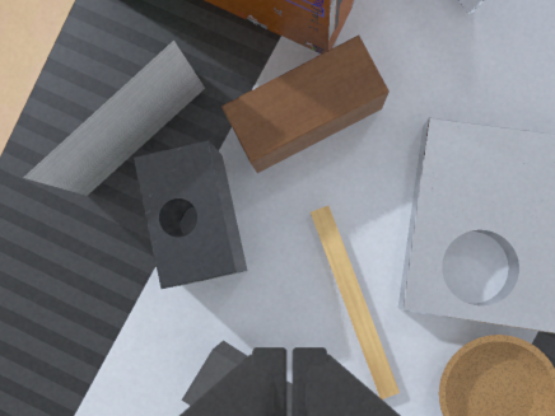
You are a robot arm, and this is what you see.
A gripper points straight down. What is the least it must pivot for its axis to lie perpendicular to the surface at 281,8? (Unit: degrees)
90
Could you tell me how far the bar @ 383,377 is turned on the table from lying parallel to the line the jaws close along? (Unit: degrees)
70
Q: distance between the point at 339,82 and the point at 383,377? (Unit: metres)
0.16
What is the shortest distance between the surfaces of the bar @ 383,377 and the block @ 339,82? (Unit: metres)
0.03
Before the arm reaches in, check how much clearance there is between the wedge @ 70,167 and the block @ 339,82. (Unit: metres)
0.03
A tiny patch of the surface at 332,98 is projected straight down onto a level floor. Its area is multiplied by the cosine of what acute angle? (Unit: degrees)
0
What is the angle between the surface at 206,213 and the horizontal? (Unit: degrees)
0
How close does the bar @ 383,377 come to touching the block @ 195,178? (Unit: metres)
0.04
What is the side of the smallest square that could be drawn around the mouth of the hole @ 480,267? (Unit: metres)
0.04
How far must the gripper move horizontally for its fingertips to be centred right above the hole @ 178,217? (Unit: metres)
0.08
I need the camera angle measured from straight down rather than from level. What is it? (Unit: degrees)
7
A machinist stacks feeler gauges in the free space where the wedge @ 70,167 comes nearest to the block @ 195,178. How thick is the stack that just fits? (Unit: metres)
0.02
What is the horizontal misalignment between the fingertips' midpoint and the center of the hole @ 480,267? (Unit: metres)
0.10
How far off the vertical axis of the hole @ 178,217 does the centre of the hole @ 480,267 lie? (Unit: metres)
0.16
